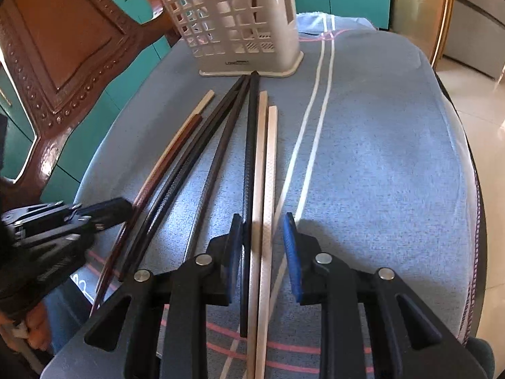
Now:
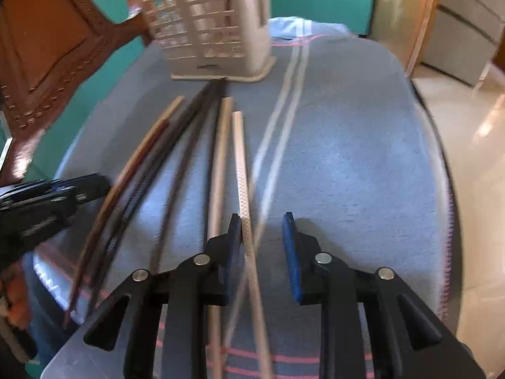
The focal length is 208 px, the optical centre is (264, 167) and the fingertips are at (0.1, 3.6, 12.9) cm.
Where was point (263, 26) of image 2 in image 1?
[290, 21]
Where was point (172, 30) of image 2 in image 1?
[199, 28]
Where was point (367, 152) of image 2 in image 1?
[397, 143]
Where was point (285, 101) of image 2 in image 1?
[316, 94]
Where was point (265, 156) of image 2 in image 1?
[300, 149]
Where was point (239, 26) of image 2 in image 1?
[268, 22]
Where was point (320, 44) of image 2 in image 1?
[346, 38]
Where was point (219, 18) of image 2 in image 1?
[246, 14]
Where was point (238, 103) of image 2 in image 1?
[271, 97]
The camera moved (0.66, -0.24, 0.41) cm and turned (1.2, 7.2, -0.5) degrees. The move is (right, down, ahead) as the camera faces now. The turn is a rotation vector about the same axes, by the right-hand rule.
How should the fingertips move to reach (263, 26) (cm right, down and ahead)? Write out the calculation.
In image 1: (290, 21)
Lens distortion: too large to triangulate
Depth: about 18.0 cm
Right of the camera: about -0.1 cm
Down from the camera: about -14.7 cm
Offset = (right, down, depth) - fingertips = (-0.1, -14.7, 18.0) - (0.1, 3.6, 12.9) = (-0.2, -18.3, 5.1) cm
Between the fingers? no
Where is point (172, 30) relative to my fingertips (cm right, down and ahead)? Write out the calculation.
In image 1: (199, 28)
Lens distortion: too large to triangulate
Depth: about 17.7 cm
Right of the camera: about -10.2 cm
Down from the camera: about -15.1 cm
Offset = (right, down, depth) - fingertips = (-10.2, -15.1, 17.7) - (0.1, 3.6, 12.9) = (-10.3, -18.7, 4.8) cm
Between the fingers? no
